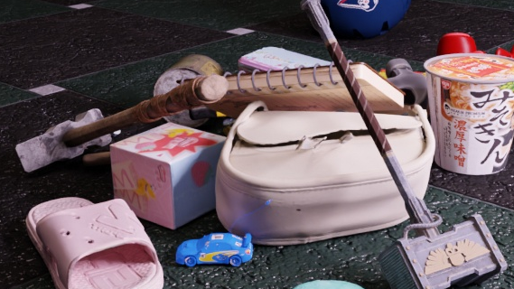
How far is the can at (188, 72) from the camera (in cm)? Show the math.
Opposite edges: (197, 54), (177, 123)
True size parallel to the image plane ~ 10.3 cm
Size in pixels = sqrt((197 - 177)**2 + (123 - 54)**2) = 72 px
Focal length ~ 830 px
Distance = focal length * true size / size in pixels = 830 * 10.3 / 72 = 118.7 cm
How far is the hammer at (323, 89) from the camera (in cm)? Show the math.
Opposite edges: (196, 110), (427, 104)
True size parallel to the image plane ~ 30.8 cm
Size in pixels = sqrt((427 - 196)**2 + (110 - 104)**2) = 231 px
Distance = focal length * true size / size in pixels = 830 * 30.8 / 231 = 110.7 cm
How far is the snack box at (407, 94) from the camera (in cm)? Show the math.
Opposite edges: (382, 68), (411, 115)
True size parallel to the image plane ~ 8.1 cm
Size in pixels = sqrt((411 - 382)**2 + (115 - 68)**2) = 55 px
Distance = focal length * true size / size in pixels = 830 * 8.1 / 55 = 122.2 cm
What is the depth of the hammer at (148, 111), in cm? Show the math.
Opposite edges: (19, 158), (226, 78)
True size parallel to the image plane ~ 25.1 cm
Size in pixels = sqrt((226 - 19)**2 + (158 - 78)**2) = 222 px
Distance = focal length * true size / size in pixels = 830 * 25.1 / 222 = 93.8 cm
